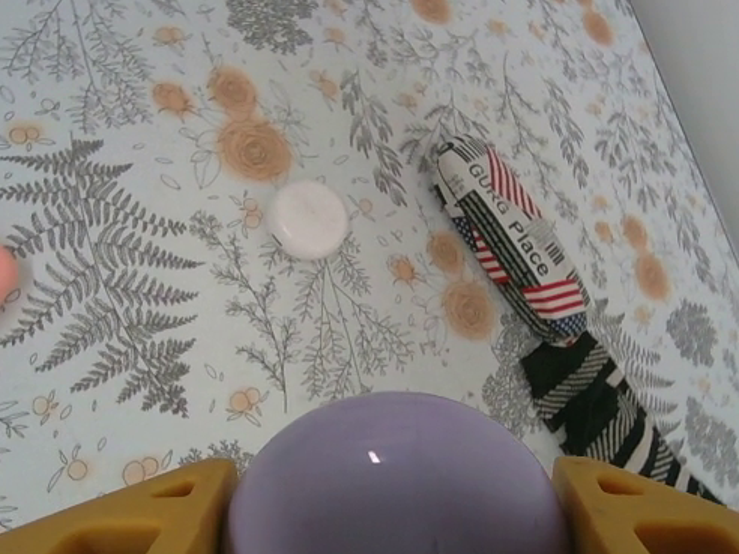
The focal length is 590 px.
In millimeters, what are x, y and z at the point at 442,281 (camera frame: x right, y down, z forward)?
(49, 3, 396)

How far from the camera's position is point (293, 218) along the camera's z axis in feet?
1.120

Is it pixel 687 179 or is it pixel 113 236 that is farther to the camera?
pixel 687 179

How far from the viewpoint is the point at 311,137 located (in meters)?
0.390

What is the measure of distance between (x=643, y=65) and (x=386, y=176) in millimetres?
361

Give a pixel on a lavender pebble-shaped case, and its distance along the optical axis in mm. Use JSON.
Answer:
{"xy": [398, 518], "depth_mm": 72}

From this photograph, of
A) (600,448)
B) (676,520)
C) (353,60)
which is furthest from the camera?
(353,60)

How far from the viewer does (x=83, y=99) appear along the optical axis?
0.333 m

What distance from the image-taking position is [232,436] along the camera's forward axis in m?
0.307

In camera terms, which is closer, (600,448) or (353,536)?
(353,536)

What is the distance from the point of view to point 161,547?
6.8 centimetres

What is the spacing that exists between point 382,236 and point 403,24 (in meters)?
0.188

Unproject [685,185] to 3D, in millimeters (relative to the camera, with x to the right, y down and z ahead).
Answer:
(304, -88, 555)

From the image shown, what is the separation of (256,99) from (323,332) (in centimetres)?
15.7

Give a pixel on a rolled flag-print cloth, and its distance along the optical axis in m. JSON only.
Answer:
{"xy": [511, 237], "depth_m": 0.389}

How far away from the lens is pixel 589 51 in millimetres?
561

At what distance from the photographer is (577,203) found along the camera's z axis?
480mm

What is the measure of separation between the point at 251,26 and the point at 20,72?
145 millimetres

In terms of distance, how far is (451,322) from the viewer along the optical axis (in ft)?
1.272
